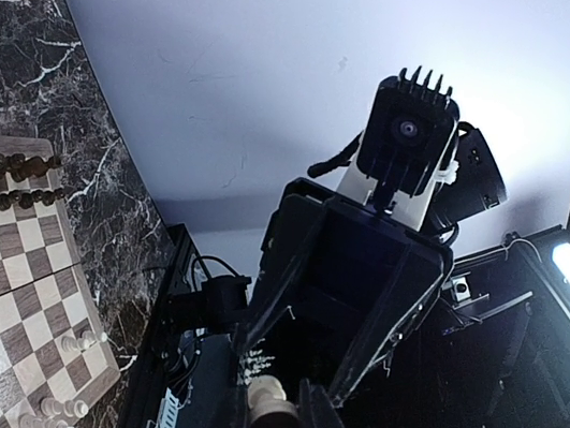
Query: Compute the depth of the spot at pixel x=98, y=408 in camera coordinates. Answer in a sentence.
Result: I'd say 34.6cm.
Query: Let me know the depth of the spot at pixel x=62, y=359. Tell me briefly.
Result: 29.1cm from the camera.
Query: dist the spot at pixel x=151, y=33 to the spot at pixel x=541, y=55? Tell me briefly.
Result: ~74.2cm
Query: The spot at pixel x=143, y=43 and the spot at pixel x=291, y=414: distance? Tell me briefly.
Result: About 62.8cm apart.
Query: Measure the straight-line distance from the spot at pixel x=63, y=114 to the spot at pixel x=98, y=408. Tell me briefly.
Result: Looks like 37.4cm.
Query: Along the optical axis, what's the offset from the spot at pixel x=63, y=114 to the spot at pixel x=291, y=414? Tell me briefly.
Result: Looks like -34.0cm.
